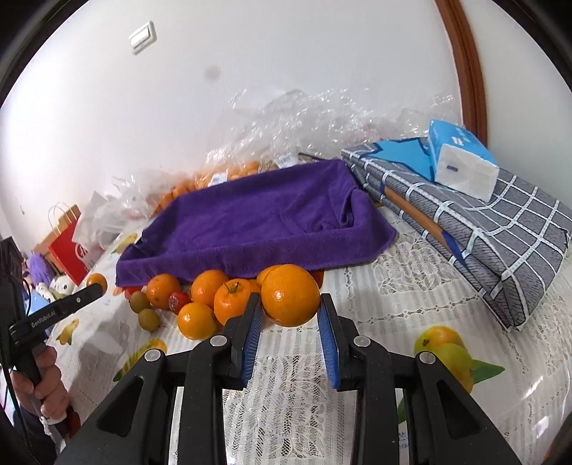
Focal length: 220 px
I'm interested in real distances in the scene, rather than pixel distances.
est. distance pixel (153,228) to pixel (267,297): 12.2 in
pixel (476,215) camera distance: 6.3 in
pixel (390,185) vs pixel (153,228) closest: pixel (390,185)
camera depth of pixel (435,248): 7.0 in
pixel (267,297)/pixel (283,113) farther from lens: pixel (283,113)
distance between pixel (435,248) and pixel (200,339): 8.9 in
pixel (200,339) distance from lens: 6.2 in
measured distance pixel (476,215) to pixel (390,185): 4.0 in
